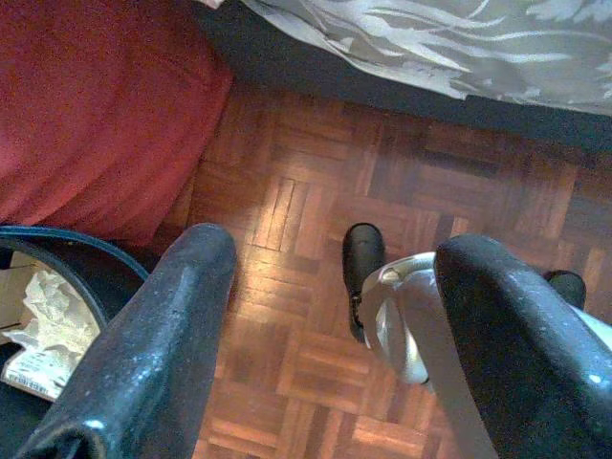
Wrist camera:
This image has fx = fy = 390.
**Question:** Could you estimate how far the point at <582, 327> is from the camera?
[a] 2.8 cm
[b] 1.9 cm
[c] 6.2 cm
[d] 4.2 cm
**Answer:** c

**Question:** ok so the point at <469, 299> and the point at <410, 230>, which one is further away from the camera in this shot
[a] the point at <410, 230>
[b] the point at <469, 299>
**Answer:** a

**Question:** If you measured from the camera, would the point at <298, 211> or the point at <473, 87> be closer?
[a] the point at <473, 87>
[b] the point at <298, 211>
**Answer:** a

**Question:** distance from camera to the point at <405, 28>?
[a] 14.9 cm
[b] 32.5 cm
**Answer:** b

